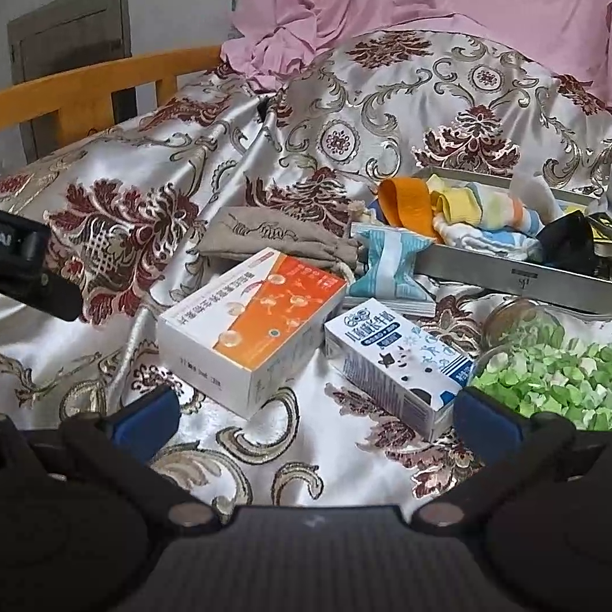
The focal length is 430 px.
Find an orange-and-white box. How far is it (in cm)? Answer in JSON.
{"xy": [253, 330], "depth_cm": 26.8}
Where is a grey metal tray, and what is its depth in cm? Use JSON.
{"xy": [572, 283], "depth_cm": 32.6}
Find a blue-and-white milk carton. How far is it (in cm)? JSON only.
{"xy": [398, 359], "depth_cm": 28.5}
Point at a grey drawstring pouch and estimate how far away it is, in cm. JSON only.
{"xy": [277, 237], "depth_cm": 39.3}
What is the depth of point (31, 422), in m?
0.225
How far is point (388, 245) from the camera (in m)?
0.340
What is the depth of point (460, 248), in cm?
36.9
